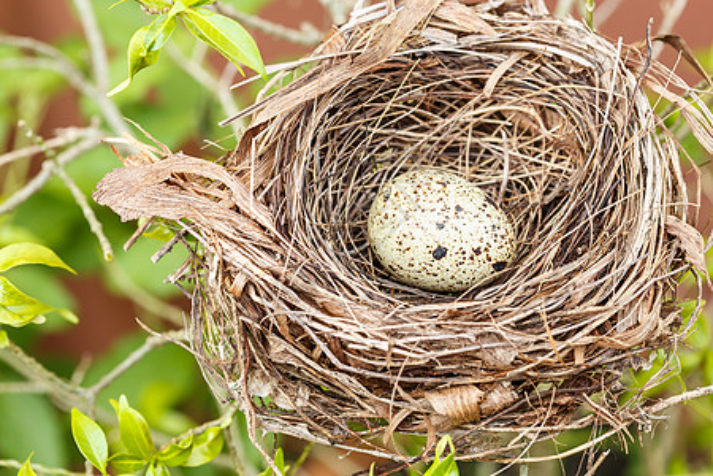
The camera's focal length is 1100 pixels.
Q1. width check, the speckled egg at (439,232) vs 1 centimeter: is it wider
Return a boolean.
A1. true

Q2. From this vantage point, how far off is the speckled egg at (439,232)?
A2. 9.9 inches

